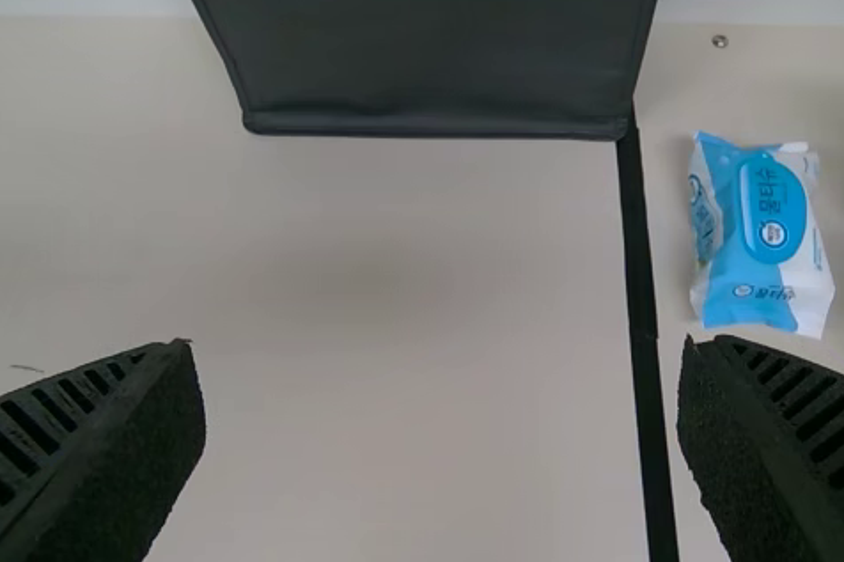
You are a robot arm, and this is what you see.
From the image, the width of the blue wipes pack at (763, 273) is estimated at 3.2 in.
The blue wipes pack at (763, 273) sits 17.3 in from the camera.
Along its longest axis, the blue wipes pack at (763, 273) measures 4.7 in.
